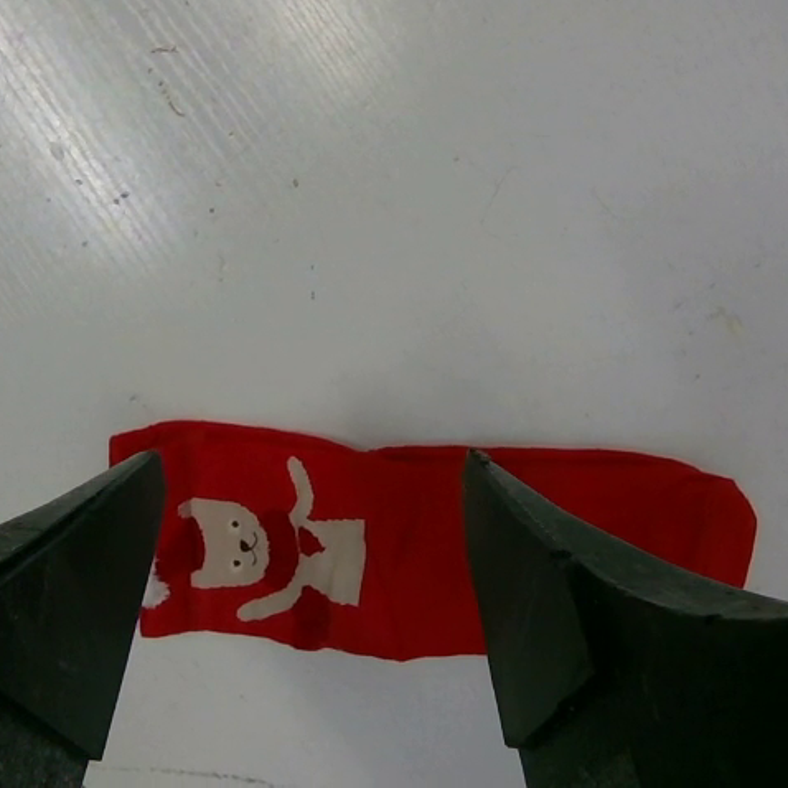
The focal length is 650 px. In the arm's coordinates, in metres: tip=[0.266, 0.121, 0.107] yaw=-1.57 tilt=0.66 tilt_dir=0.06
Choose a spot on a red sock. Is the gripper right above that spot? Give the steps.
Red sock: pixel (304, 541)
Going straight down, the gripper lands at: (334, 380)
Gap right in the picture ≈ -0.010 m
Gap up in the picture ≈ -0.059 m
Picture right, in the arm's axes = (cos(yaw), sin(yaw)) = (cos(-1.57), sin(-1.57)) = (0.001, -1.000)
Picture up, in the arm's axes = (-sin(yaw), cos(yaw)) = (1.000, 0.001)
Move = gap right × picture right + gap up × picture up = -0.010 × (0.001, -1.000) + (-0.059) × (1.000, 0.001) = (-0.059, 0.010) m
New position = tip + move = (0.266, 0.121) + (-0.059, 0.010) = (0.207, 0.131) m
Distance to move = √((-0.059)² + 0.010²) = 0.060 m
Lined up (within 0.02 m)? 0.060 ≥ 0.02, so no
